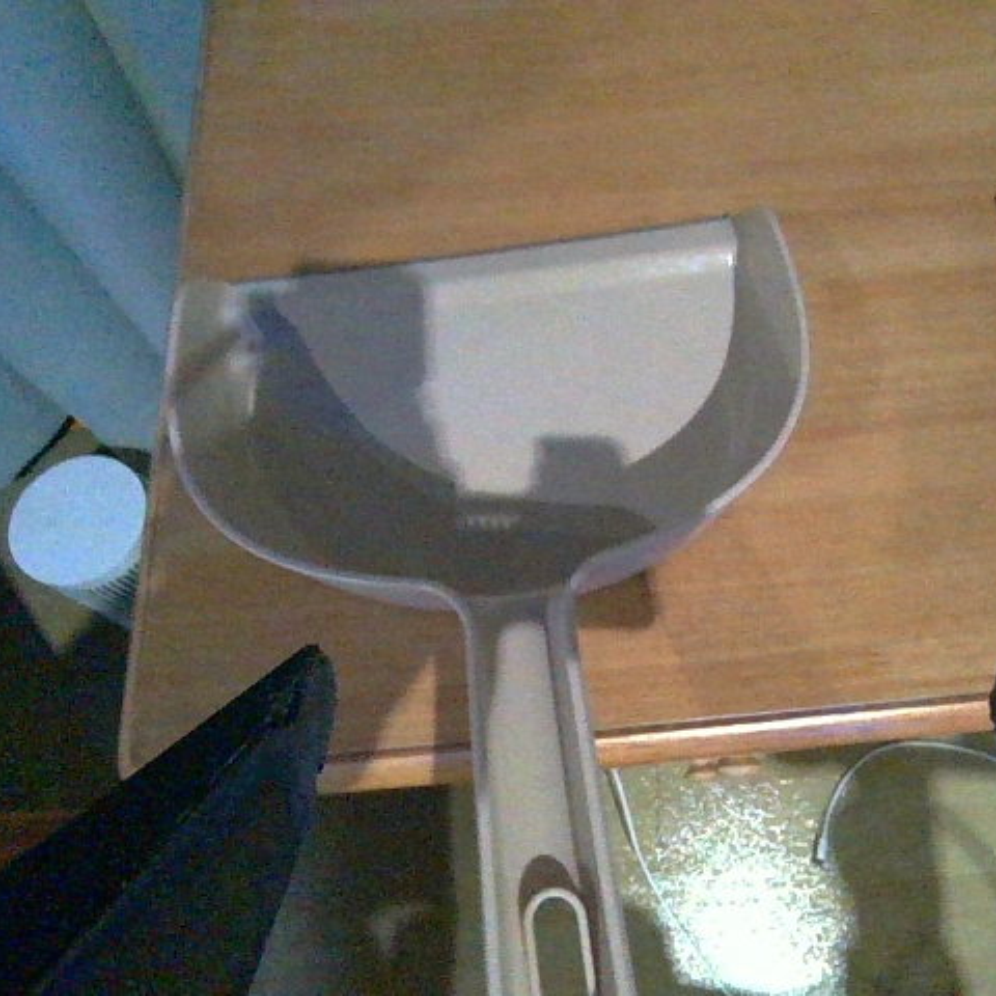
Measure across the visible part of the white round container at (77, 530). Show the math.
Real size ≈ 11.3 cm
Opposite edges: (57, 590), (121, 462)
Apparent size = sqrt((121 - 57)^2 + (590 - 462)^2) = 143 px
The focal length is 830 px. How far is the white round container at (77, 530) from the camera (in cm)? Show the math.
Depth = focal length * real size / apparent size = 830 * 11.3 / 143 = 65.6 cm
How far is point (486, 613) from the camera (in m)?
0.226
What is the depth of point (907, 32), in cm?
40.4
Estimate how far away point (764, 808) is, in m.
0.780
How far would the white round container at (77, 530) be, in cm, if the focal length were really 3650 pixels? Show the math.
Depth = focal length * real size / apparent size = 3650 * 11.3 / 143 = 288.4 cm
